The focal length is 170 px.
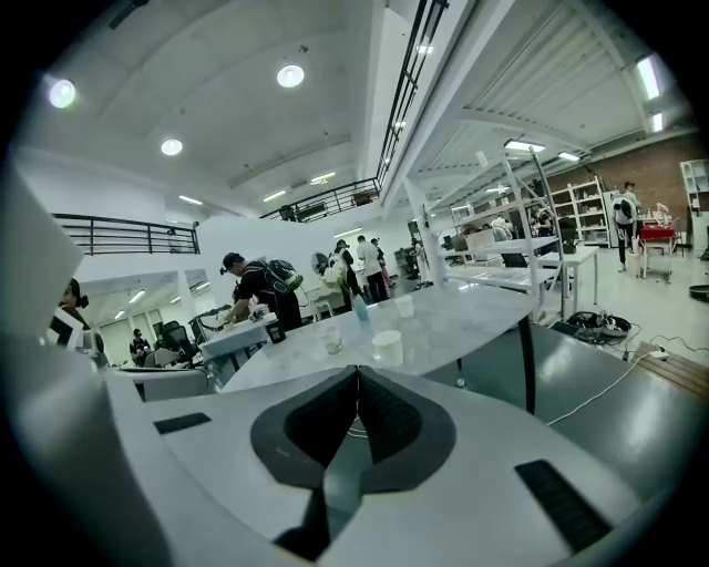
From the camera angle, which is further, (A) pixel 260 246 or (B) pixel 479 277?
(A) pixel 260 246

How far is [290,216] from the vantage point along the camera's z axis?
506.5cm

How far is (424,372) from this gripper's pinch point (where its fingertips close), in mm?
305

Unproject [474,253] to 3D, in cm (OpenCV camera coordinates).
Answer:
(151.9, -42.8, 193.8)

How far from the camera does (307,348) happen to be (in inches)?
25.99

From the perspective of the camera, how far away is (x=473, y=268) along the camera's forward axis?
279.5 centimetres

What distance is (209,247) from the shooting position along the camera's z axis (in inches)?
136.40

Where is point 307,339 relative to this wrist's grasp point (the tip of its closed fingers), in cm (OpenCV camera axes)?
(-24.2, 20.6, 65.6)

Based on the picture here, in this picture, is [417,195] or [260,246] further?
[260,246]

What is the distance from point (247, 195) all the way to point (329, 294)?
4.986 meters

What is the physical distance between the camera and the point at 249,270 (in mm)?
1566

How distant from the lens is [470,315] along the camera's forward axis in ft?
1.648

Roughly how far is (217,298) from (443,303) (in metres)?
4.908

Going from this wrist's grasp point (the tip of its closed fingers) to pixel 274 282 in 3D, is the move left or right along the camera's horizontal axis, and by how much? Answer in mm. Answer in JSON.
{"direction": "left", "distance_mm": 868}

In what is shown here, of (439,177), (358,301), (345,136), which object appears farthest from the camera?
(345,136)

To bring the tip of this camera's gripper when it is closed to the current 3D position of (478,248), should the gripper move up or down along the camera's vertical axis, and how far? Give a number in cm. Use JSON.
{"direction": "up", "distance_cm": 52.7}

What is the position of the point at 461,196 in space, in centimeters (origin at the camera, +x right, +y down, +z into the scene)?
(161.4, -141.0, 223.3)

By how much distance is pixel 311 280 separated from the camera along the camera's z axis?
383.0cm

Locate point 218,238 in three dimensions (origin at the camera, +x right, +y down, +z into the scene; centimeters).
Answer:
(-360.0, -119.9, 346.7)

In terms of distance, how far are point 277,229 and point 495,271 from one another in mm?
4468

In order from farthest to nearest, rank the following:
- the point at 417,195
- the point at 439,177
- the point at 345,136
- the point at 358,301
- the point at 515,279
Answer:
the point at 345,136
the point at 439,177
the point at 417,195
the point at 515,279
the point at 358,301

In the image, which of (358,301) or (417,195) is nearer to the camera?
(358,301)

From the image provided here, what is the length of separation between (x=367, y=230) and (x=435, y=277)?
310.4 cm

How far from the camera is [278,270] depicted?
166.1 cm

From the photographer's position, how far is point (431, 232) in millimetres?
2961

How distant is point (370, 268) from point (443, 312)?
270.1 centimetres

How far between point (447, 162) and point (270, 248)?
4.447 metres
